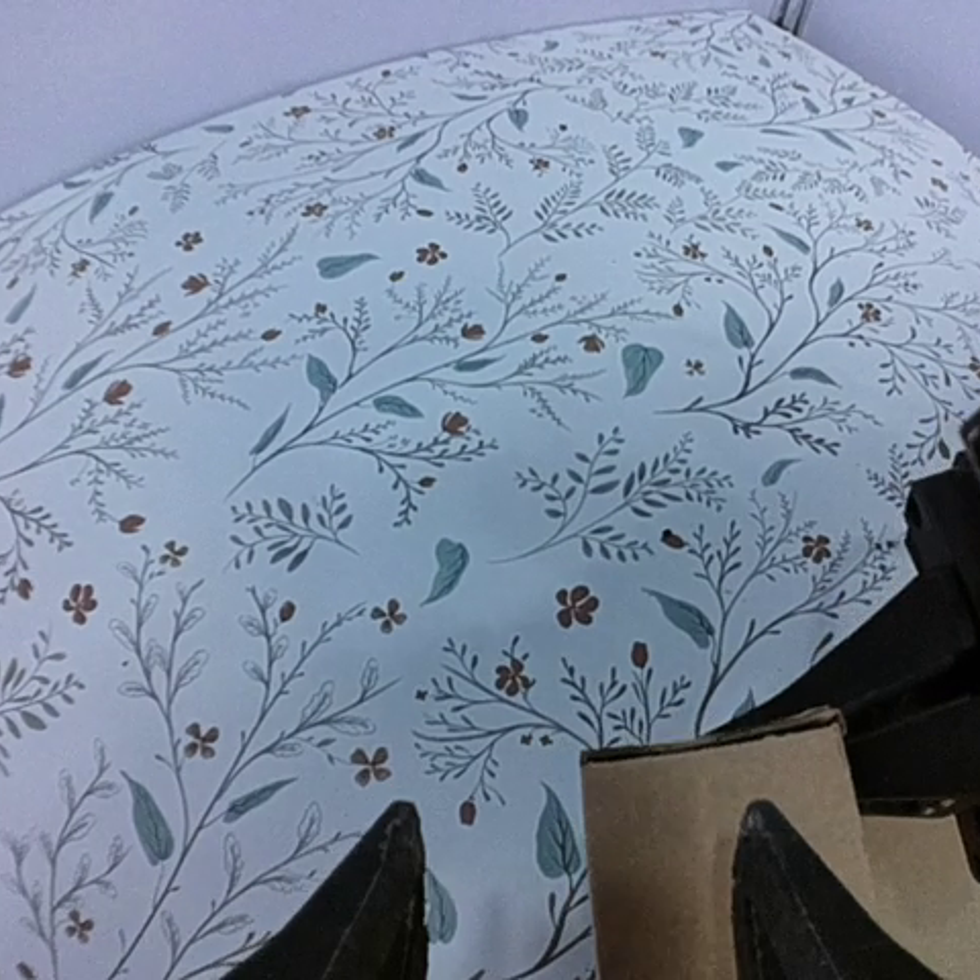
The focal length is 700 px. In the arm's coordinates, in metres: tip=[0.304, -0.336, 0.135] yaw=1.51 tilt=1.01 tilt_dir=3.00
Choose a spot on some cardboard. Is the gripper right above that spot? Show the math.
Cardboard: at (664, 805)
Spot straight below the gripper: (527, 859)
Gap right in the picture ≈ 0.018 m
Gap up in the picture ≈ 0.008 m
Picture right, in the arm's axes = (cos(yaw), sin(yaw)) = (cos(1.51), sin(1.51)) = (0.061, 0.998)
Picture up, in the arm's axes = (-sin(yaw), cos(yaw)) = (-0.998, 0.061)
Move = gap right · picture right + gap up · picture up = 0.018 · (0.061, 0.998) + 0.008 · (-0.998, 0.061) = (-0.007, 0.018) m
Target = tip + move = (0.304, -0.336) + (-0.007, 0.018) = (0.297, -0.318) m
Distance to move = √((-0.007)² + 0.018²) = 0.019 m
Lined up (within 0.02 m)? 0.019 < 0.02, so yes
